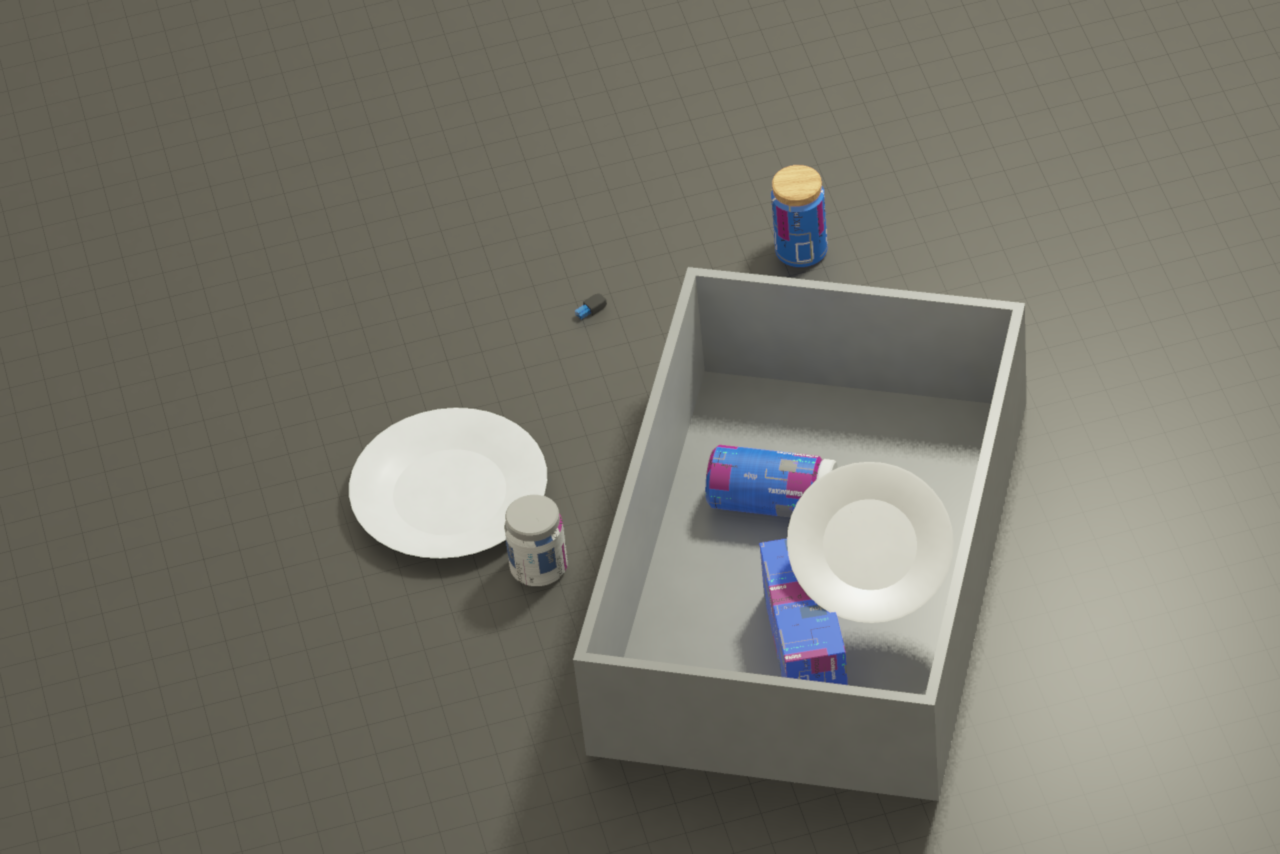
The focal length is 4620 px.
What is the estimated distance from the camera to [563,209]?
18.865 ft

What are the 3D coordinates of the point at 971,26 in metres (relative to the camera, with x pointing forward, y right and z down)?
(5.915, 0.424, -0.513)

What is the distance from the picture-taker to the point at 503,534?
5375mm

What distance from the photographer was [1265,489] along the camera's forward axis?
5358 millimetres

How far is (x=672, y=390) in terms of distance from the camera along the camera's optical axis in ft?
17.594

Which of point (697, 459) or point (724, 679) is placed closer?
point (724, 679)

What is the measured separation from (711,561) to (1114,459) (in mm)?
491

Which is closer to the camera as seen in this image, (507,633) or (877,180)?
(507,633)

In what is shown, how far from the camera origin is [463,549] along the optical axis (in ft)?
17.602

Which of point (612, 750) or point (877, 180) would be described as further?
point (877, 180)

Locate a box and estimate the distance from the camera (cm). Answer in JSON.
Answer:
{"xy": [800, 623], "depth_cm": 515.2}

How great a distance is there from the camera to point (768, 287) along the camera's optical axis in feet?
17.747

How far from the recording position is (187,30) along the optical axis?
6.021 m

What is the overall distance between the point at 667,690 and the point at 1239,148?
117.3 cm

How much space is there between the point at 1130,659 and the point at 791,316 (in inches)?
23.22

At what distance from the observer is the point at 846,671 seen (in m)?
5.145

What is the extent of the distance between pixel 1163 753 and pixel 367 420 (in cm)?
106.6

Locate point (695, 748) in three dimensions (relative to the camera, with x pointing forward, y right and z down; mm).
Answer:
(5119, 61, 356)
